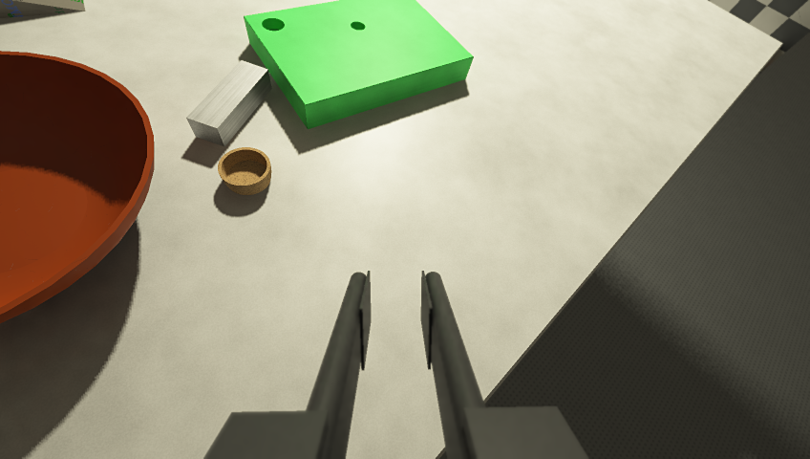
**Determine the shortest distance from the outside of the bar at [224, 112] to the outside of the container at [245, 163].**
approx. 1.7 cm

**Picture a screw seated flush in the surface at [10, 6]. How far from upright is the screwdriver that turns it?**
approx. 90°

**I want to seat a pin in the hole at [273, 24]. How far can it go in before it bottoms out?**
approx. 0.9 cm

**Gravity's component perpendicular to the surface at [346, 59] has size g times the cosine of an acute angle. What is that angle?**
approx. 0°

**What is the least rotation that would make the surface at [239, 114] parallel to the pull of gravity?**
approx. 0°

